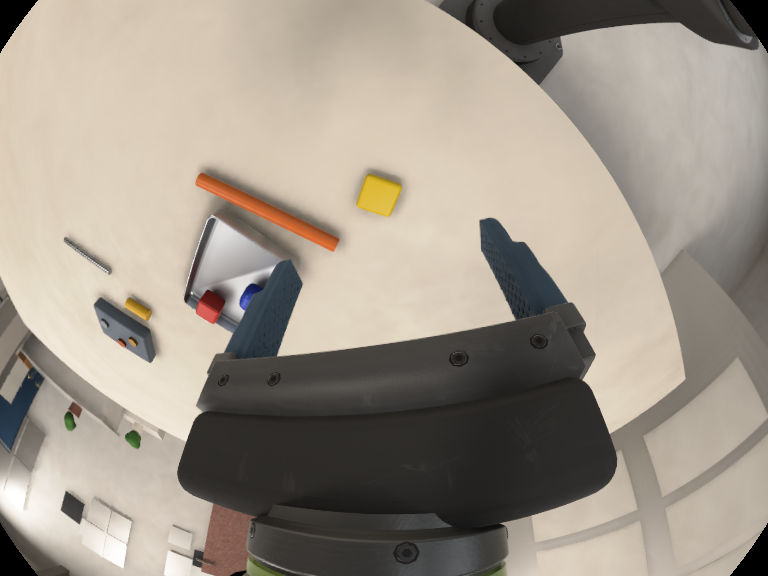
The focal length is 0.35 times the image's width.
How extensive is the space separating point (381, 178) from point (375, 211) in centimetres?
3.3

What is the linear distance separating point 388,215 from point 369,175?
1.71 inches

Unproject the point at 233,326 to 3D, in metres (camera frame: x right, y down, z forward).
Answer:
(-0.224, 0.057, 0.359)

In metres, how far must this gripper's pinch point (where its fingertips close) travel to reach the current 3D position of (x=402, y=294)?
0.179

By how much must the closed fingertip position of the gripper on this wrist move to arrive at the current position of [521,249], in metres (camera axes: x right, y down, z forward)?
(0.060, 0.003, -0.046)

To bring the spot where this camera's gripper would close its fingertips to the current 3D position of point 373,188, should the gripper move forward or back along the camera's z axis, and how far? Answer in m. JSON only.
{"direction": "forward", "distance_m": 0.084}

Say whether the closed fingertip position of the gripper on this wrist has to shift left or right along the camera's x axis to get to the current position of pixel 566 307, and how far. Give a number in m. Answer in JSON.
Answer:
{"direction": "right", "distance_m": 0.061}

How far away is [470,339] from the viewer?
0.065 meters

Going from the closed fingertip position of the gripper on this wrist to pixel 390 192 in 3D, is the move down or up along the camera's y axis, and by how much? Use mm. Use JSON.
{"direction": "up", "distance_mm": 68}

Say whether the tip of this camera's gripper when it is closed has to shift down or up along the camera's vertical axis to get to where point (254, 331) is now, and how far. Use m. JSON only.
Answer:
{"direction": "down", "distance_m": 0.039}

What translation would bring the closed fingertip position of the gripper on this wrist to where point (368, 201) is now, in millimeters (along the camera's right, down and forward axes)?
(-15, -61, 92)

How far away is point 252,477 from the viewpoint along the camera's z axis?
1.81 inches

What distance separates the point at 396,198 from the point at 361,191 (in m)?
0.033

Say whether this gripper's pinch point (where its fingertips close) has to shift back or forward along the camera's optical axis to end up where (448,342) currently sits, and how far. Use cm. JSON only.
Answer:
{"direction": "back", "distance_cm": 8.7}

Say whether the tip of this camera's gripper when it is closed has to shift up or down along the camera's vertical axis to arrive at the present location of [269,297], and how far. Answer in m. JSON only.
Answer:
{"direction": "down", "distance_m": 0.025}

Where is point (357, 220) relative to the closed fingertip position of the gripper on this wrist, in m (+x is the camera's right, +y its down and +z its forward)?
(-0.027, -0.048, 0.115)

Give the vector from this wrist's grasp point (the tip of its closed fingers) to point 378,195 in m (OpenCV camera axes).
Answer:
(-0.005, -0.066, 0.088)

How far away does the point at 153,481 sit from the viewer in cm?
232.1

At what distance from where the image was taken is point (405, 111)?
0.657ft

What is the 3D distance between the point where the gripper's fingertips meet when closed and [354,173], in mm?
124
